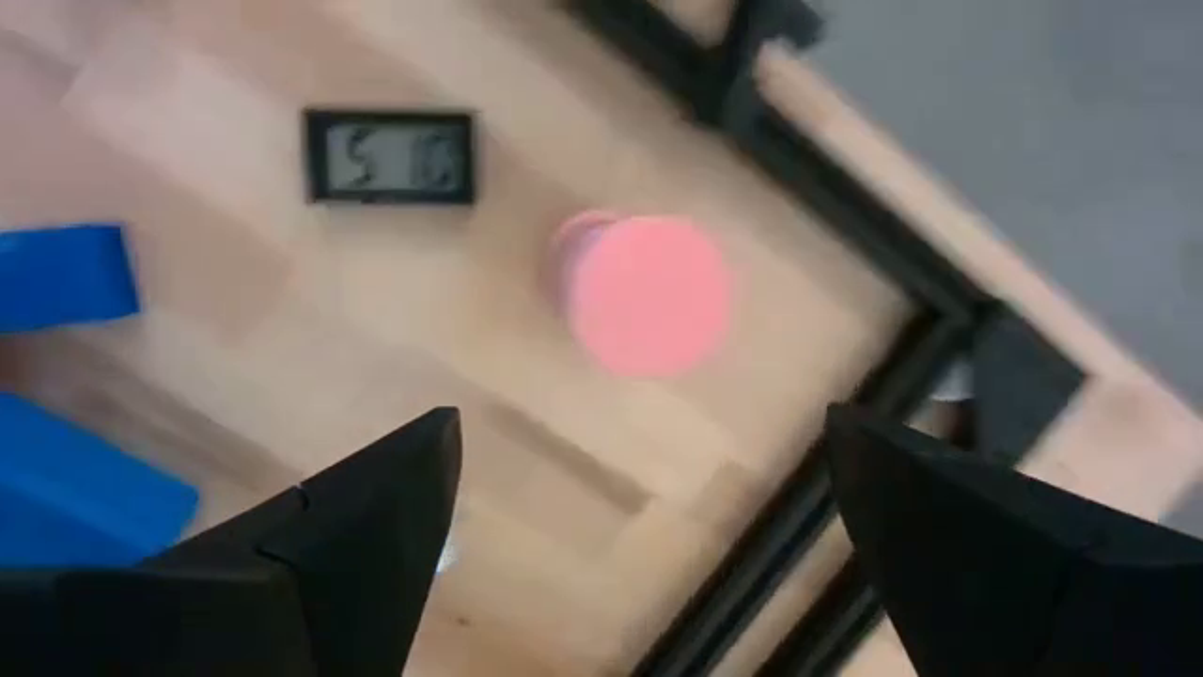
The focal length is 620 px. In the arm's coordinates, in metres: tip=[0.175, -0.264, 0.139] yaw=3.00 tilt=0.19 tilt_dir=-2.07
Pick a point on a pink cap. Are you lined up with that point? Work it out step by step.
Pink cap: pixel (643, 290)
Going straight down, the gripper lands at: (623, 365)
Gap right in the picture ~ 0.005 m
Gap up in the picture ~ 0.020 m
Picture right, in the arm's axes = (cos(yaw), sin(yaw)) = (cos(3.00), sin(3.00)) = (-0.990, 0.141)
Picture up, in the arm's axes = (-sin(yaw), cos(yaw)) = (-0.141, -0.990)
Move = gap right * picture right + gap up * picture up = 0.005 * (-0.990, 0.141) + 0.020 * (-0.141, -0.990) = (-0.008, -0.019) m
Target = tip + move = (0.175, -0.264) + (-0.008, -0.019) = (0.167, -0.283) m
Length of the move = sqrt((-0.008)**2 + (-0.019)**2) = 0.021 m
Lined up (within 0.02 m)? 0.021 >= 0.02, so no
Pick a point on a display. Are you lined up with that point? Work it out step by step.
Display: pixel (391, 155)
Going straight down, the gripper lands at: (623, 365)
Gap right in the picture ~ -0.079 m
Gap up in the picture ~ 0.063 m
Picture right, in the arm's axes = (cos(yaw), sin(yaw)) = (cos(3.00), sin(3.00)) = (-0.990, 0.141)
Picture up, in the arm's axes = (-sin(yaw), cos(yaw)) = (-0.141, -0.990)
Move = gap right * picture right + gap up * picture up = -0.079 * (-0.990, 0.141) + 0.063 * (-0.141, -0.990) = (0.069, -0.074) m
Target = tip + move = (0.175, -0.264) + (0.069, -0.074) = (0.244, -0.338) m
Length of the move = sqrt(0.069**2 + (-0.074)**2) = 0.101 m
Lined up (within 0.02 m)? 0.101 >= 0.02, so no
